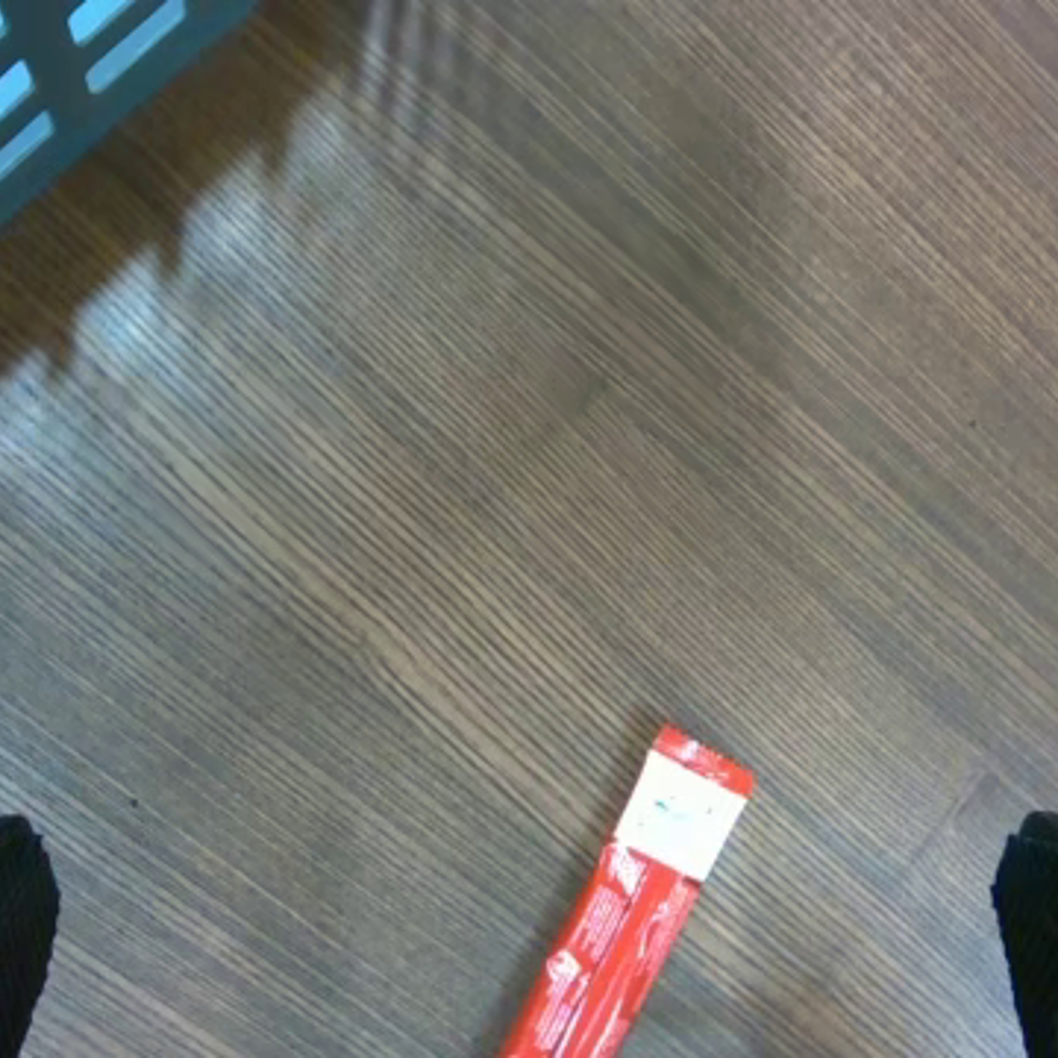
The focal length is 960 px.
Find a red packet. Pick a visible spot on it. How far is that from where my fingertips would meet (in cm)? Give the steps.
Where the fingertips would meet: at (520, 869), depth ≈ 9.5 cm
Red packet: at (689, 797), depth ≈ 25.9 cm
Forward = object depth - fingertip depth = 25.9 - 9.5 = 16.4 cm
Right of the fingertips ≈ 4.4 cm
Down from the fingertips ≈ 3.8 cm
Distance = sqrt(forward^2 + right^2 + down^2) = sqrt(16.4^2 + 4.4^2 + 3.8^2) = 17.4 cm
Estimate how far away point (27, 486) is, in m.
0.232
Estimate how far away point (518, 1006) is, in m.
0.252
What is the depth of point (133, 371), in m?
0.238
